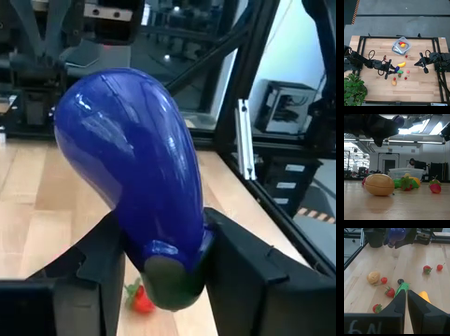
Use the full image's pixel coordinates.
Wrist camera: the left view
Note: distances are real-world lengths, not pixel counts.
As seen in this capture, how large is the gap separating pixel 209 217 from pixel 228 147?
54.0 centimetres

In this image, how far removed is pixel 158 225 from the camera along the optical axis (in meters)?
0.09

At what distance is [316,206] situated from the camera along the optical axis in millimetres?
2203

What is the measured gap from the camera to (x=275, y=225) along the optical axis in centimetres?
44.0

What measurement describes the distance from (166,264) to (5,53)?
2.829 ft

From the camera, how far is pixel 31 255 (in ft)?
0.97

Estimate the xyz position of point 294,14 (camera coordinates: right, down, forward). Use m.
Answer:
(1.236, -1.513, 3.119)

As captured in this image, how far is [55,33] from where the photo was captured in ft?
0.74

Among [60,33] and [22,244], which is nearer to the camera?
[60,33]

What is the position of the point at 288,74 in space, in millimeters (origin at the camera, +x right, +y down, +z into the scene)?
(1268, -990, 3373)

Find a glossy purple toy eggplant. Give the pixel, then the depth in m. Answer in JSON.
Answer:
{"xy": [133, 182], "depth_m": 0.083}

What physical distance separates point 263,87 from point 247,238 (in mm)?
3508

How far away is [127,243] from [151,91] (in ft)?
0.15

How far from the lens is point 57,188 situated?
1.338ft

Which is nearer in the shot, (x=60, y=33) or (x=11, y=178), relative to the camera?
(x=60, y=33)

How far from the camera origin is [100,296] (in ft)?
0.20

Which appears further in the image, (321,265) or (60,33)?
(321,265)

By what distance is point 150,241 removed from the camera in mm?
87
